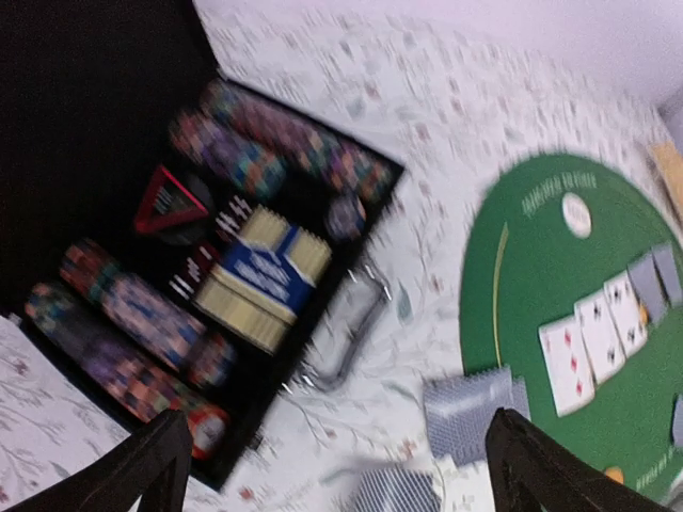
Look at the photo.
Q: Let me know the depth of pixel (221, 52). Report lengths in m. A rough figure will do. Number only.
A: 0.40
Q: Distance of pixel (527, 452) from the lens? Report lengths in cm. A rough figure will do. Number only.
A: 7
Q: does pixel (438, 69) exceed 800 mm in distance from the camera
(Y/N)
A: N
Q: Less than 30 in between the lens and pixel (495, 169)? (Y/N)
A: Y
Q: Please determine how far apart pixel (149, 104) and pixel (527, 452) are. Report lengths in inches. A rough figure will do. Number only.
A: 13
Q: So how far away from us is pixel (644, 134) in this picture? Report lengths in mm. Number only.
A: 532
